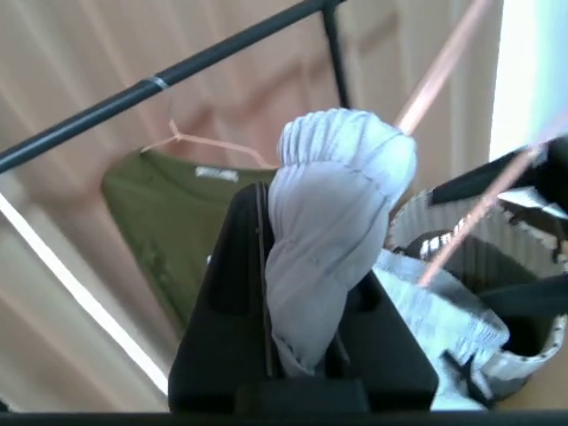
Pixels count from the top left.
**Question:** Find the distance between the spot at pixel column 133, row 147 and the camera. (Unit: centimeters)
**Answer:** It's 64.5 cm away.

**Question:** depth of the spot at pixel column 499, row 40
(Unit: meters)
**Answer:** About 1.231 m from the camera.

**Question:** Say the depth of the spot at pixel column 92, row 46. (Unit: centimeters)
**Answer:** Depth: 56.9 cm.

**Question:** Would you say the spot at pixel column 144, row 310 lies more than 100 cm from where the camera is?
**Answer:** no

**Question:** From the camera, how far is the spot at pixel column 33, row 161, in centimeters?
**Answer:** 58.0 cm, roughly.

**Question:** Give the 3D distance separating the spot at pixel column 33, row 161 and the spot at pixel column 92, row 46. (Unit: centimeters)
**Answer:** approx 20.4 cm

